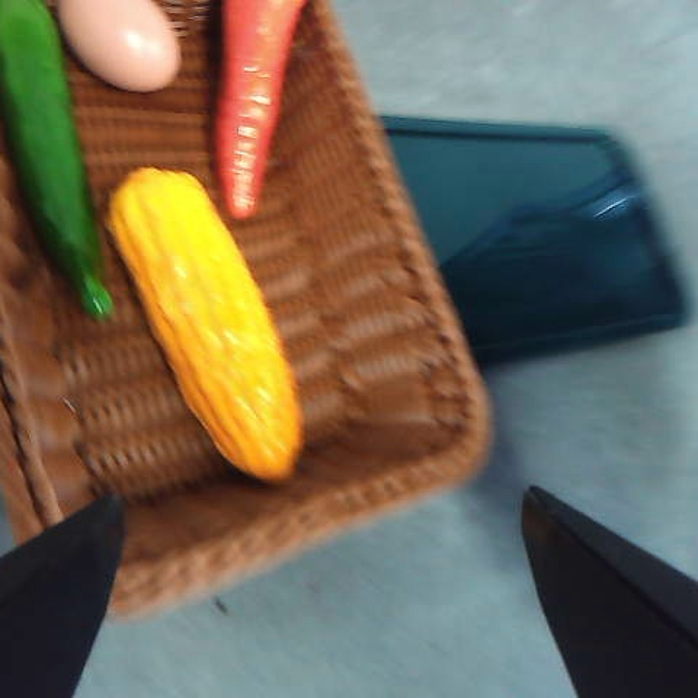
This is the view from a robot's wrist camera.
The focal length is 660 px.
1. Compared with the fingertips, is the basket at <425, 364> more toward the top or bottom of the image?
top
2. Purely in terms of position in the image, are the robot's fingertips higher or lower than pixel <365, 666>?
higher
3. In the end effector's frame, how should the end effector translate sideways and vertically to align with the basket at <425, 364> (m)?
right 0.05 metres, down 0.04 metres
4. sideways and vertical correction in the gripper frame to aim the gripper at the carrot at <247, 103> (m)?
left 0.04 metres, up 0.07 metres
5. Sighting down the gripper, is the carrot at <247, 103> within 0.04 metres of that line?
no
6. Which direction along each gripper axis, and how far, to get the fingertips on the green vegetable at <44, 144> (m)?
left 0.12 metres, up 0.05 metres, forward 0.19 metres
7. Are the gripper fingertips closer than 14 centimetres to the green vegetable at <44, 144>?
no
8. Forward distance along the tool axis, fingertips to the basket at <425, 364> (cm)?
18 centimetres
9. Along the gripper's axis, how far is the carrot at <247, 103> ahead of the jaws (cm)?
24 centimetres
